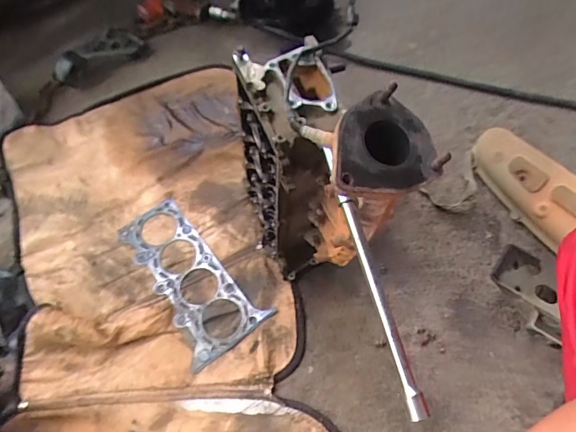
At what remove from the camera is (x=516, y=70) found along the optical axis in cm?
98.3

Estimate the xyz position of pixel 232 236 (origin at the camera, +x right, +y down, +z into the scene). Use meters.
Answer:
(-0.106, 0.040, 0.847)

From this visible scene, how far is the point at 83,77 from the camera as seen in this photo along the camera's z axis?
3.820 feet

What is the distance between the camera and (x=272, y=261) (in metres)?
0.817

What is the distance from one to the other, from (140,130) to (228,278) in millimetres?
433

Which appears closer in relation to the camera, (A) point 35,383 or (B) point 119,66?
(A) point 35,383

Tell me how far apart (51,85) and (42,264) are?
1.680 ft

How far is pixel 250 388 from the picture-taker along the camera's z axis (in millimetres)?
717

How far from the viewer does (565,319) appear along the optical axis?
445 mm

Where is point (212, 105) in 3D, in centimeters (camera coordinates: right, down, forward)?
(-17.5, -25.6, 102.7)

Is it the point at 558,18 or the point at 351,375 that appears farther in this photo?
the point at 558,18

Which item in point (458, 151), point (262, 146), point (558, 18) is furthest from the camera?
point (558, 18)

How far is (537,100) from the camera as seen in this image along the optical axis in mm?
964

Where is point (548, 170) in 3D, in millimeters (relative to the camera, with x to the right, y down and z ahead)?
(439, -76, 749)

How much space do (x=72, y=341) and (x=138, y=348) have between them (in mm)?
109

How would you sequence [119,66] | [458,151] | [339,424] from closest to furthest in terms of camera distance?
[339,424], [458,151], [119,66]

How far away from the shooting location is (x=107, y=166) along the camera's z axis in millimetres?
954

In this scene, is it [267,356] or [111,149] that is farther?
[111,149]

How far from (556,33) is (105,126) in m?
1.041

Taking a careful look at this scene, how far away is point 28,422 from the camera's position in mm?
700

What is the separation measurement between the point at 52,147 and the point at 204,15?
0.578m

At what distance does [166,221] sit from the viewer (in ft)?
2.857

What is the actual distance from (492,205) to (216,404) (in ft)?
1.993
